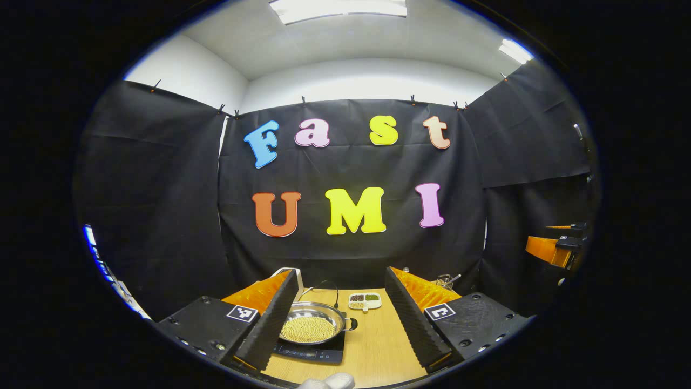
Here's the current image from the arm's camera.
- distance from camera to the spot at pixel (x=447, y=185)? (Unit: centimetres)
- Roughly 95 centimetres
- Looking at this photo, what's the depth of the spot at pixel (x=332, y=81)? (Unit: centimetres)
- Roughly 120 centimetres
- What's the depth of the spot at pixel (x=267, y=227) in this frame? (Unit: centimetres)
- Roughly 95 centimetres
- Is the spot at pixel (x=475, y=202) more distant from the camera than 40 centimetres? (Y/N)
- Y
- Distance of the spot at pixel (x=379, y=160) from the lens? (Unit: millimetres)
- Roughly 991 millimetres
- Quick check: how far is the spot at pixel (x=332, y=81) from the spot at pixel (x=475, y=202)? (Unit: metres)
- Roughly 1.59 metres
